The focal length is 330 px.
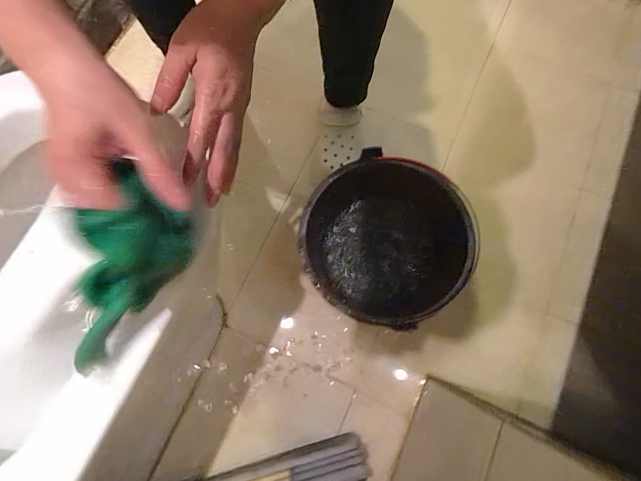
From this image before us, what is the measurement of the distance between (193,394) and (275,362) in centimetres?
17.3

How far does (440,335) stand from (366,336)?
0.155 m

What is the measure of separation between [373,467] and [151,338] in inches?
20.75

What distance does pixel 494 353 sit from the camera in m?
0.666

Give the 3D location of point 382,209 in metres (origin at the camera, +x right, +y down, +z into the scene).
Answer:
(0.120, -0.060, 0.633)

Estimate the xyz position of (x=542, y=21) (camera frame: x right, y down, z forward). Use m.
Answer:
(0.571, -0.563, 0.841)

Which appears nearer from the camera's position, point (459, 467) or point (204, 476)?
point (459, 467)

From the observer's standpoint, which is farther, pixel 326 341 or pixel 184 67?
pixel 326 341

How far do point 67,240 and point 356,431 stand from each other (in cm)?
59.7

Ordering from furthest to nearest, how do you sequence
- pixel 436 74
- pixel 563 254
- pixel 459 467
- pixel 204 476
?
pixel 436 74 → pixel 563 254 → pixel 204 476 → pixel 459 467

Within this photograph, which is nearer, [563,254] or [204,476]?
[204,476]

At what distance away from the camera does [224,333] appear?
2.207 feet

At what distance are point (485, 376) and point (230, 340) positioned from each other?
522 mm

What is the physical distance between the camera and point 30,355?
0.456 meters

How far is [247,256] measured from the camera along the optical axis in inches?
28.07

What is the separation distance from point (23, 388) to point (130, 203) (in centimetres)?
42.3

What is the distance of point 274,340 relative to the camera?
672 mm

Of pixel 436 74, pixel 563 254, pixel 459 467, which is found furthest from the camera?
pixel 436 74

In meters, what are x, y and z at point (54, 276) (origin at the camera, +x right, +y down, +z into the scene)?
(-0.397, 0.053, 0.488)

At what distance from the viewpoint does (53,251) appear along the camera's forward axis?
1.592ft

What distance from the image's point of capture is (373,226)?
0.639m

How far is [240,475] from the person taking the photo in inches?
22.75

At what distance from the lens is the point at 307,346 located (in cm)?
67.5
